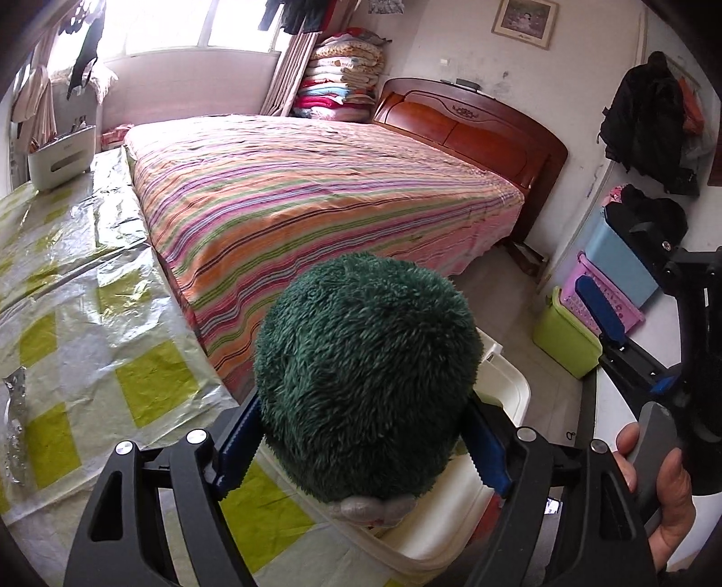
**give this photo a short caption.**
gripper holding green plush in a bedroom

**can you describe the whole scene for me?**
a gripper is holding a fuzzy dark green plush thing above a white plastic bin in a bedroom. behind it there's a bed with a colourful striped cover and a wooden headboard, with a tall stack of folded bedding by the window. on the left is a surface covered in a shiny checked sheet, and on the right are some colourful plastic bins and hanging clothes.

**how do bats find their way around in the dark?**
most bats make high-pitched sounds and listen for the echoes.

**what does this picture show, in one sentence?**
it shows a black gripper squeezing a fluffy green object in a bedroom with a big striped bed.

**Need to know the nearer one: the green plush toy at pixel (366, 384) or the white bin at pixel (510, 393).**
The green plush toy.

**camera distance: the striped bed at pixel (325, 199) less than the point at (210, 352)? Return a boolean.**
False

